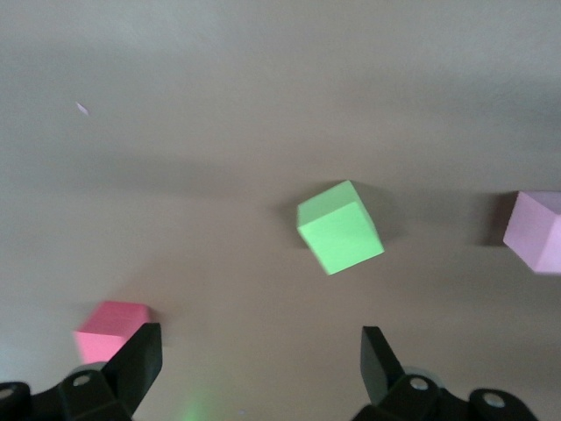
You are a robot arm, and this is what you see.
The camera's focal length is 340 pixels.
how far away is the surface at (543,379) from the camera in this shot
I need it in cm.
45.1
how far away is the surface at (188,318) from the camera in this shot
I need it in cm.
45.6
how far away is the surface at (543,125) from the camera in this shot
I need it in cm.
32.0
how far away is the surface at (72,202) from the camera in this shot
I need it in cm.
39.4
how far away is the surface at (521,384) from the camera in this shot
I need it in cm.
45.8
how far away is the surface at (251,384) from the camera in this shot
I need it in cm.
50.1
For the log: distance between the surface at (120,188) and the surface at (188,318)? I need it in cm.
19.4
